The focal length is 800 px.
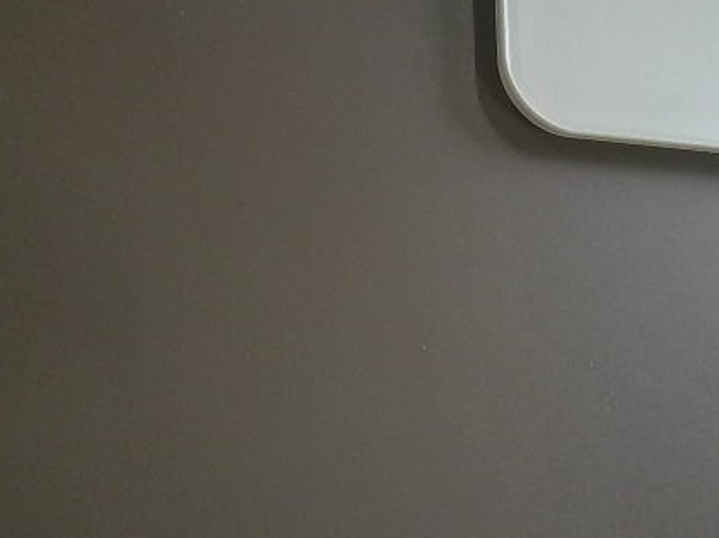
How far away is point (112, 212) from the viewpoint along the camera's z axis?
0.298 metres

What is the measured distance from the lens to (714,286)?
1.202ft

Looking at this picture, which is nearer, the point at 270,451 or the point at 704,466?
the point at 270,451

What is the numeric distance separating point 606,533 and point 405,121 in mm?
192

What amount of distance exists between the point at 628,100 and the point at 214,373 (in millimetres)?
227

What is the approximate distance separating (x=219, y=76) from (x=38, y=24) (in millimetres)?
67

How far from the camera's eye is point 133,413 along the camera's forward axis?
28.8cm

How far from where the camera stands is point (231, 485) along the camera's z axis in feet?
0.959

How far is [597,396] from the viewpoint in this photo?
1.112 ft

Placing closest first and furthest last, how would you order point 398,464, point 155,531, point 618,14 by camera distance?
1. point 155,531
2. point 398,464
3. point 618,14

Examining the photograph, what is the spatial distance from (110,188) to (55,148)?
2.3cm

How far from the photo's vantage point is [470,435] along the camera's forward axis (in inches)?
12.60

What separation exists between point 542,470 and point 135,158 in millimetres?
202

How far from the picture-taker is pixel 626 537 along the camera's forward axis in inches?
13.04

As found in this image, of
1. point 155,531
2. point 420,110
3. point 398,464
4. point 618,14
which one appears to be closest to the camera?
point 155,531

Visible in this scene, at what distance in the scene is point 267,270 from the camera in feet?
1.015

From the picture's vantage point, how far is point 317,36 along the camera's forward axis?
33.3 cm

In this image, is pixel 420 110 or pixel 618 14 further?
pixel 618 14

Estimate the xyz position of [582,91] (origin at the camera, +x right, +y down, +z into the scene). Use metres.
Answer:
(0.103, -0.082, 0.362)

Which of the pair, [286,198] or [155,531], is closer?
[155,531]

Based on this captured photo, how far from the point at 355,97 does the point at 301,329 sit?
3.92 inches

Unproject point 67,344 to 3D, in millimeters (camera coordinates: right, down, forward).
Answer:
(-100, 26, 286)

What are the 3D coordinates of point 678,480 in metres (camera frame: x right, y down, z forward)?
(0.139, 0.092, 0.343)
